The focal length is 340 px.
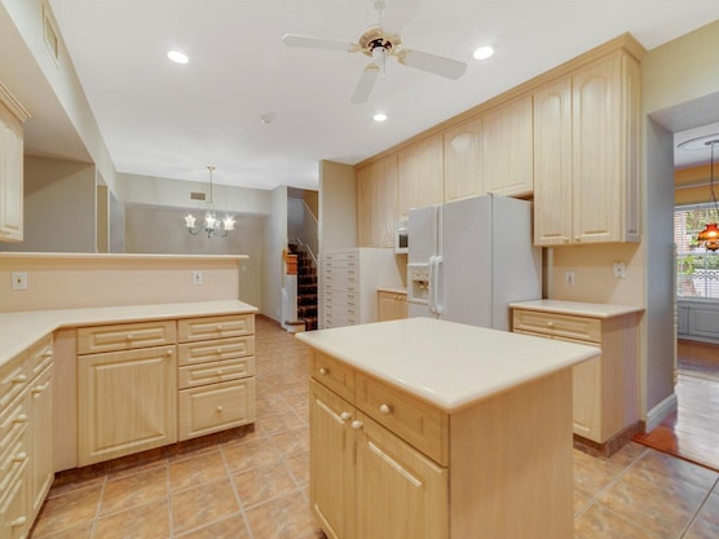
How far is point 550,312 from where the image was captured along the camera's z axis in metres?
2.51

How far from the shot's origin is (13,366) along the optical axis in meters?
1.36

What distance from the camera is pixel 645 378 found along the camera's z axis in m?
2.55

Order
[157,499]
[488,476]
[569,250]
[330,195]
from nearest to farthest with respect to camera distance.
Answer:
[488,476] → [157,499] → [569,250] → [330,195]

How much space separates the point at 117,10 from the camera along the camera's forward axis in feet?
7.27

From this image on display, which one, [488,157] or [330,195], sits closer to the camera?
[488,157]

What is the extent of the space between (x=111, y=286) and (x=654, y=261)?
4103mm

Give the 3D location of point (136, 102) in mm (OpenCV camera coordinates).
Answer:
(-2248, -1684, 3465)

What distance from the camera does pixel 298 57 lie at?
8.82 ft

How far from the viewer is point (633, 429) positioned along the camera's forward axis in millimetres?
2493

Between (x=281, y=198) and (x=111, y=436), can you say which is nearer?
(x=111, y=436)

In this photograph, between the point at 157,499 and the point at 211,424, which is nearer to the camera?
the point at 157,499

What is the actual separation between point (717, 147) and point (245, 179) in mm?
7201

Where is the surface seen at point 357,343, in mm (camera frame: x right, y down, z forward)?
(-7, 300, 1384)

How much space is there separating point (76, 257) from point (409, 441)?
101 inches

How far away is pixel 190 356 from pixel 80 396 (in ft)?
1.92

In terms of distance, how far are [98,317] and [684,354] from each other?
21.6 ft

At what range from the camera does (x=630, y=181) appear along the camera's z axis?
8.09ft

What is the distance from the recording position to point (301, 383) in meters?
3.66

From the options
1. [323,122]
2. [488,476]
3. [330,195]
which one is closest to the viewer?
[488,476]

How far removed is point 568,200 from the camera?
2745 millimetres

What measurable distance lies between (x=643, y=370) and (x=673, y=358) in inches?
26.8

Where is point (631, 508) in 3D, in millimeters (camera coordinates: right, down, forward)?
(1430, 1255, 1764)
